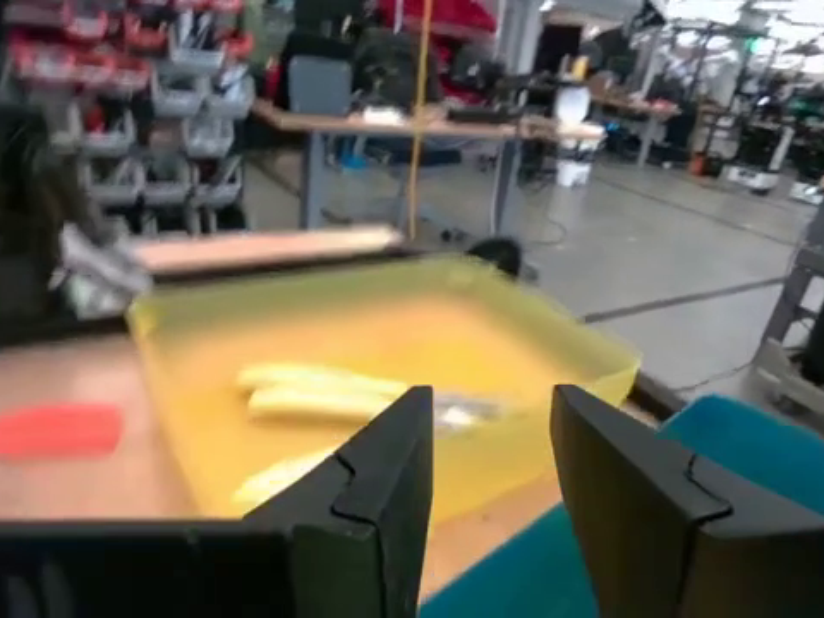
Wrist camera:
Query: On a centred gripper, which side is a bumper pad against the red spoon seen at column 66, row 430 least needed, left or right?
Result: right
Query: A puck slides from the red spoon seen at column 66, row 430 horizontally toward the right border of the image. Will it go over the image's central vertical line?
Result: yes
